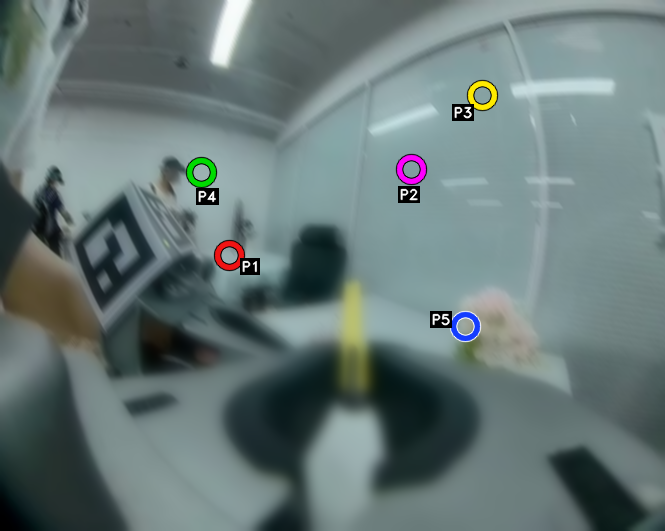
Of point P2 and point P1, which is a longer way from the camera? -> point P1
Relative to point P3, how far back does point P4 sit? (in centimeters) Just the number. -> 203.8
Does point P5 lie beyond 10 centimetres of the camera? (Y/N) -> Y
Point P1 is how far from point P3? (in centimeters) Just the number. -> 234.5
